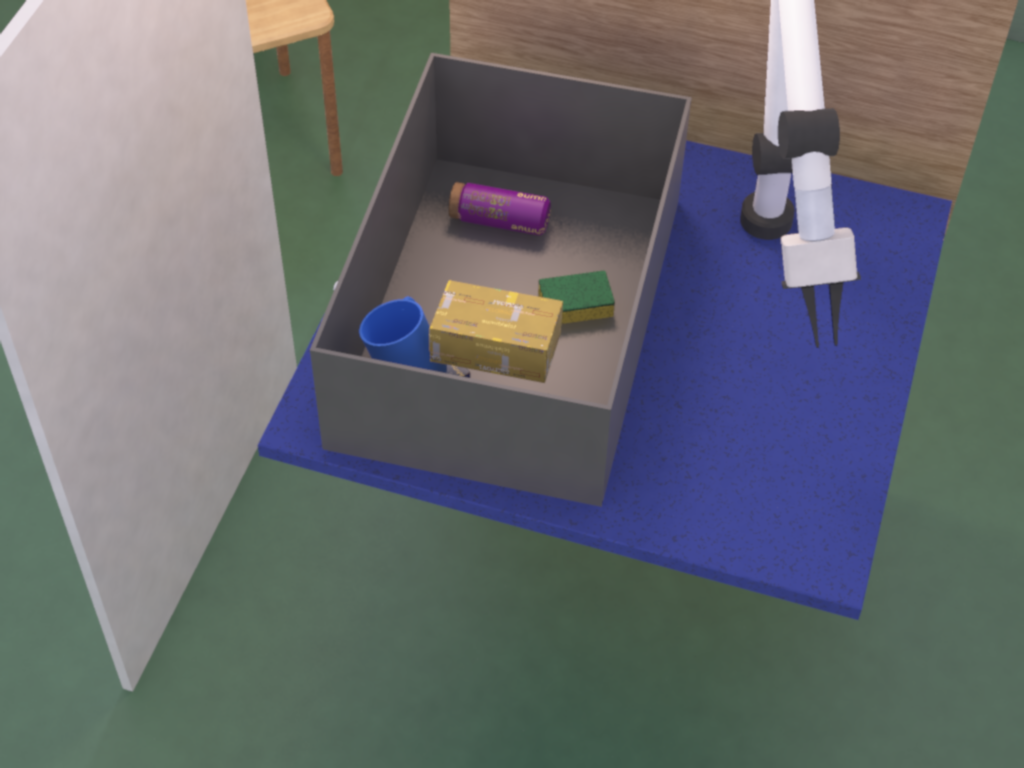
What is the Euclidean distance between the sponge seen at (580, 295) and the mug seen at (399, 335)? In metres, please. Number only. 0.31
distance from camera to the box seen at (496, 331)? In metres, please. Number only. 2.25
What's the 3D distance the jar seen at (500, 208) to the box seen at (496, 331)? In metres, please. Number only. 0.40
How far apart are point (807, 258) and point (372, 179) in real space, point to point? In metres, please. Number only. 1.91
